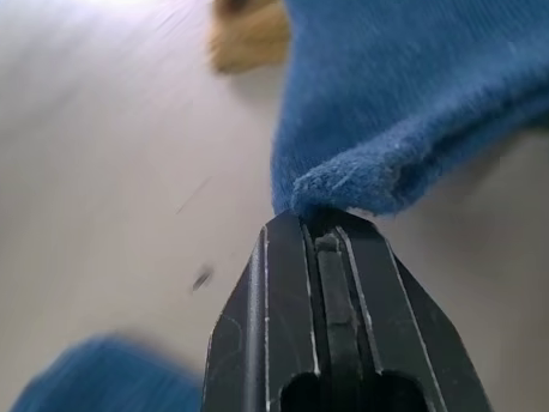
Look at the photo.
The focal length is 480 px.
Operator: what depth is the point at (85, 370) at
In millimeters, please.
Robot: 153 millimeters from the camera.
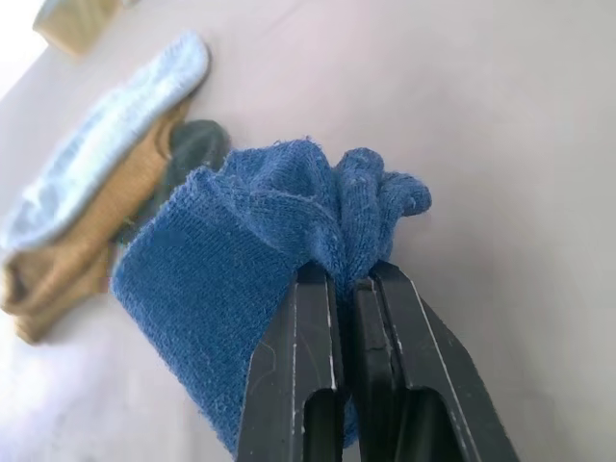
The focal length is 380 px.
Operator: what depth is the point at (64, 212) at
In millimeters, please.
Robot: 250 millimeters from the camera.
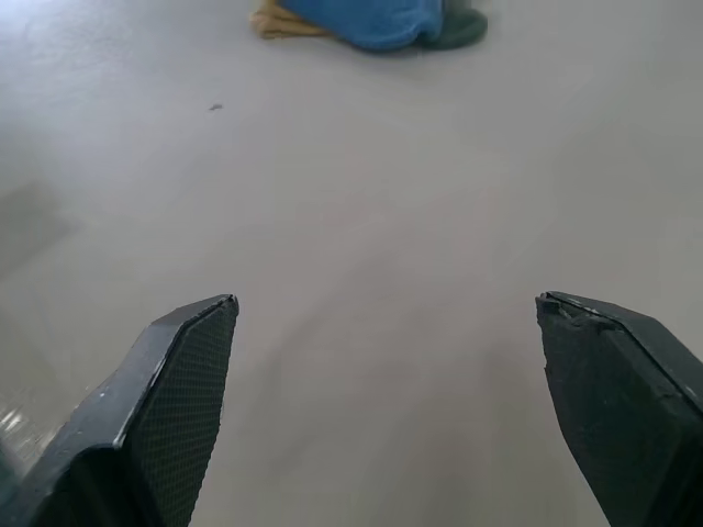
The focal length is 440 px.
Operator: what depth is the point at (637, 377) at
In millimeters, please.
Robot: 64 millimeters from the camera.
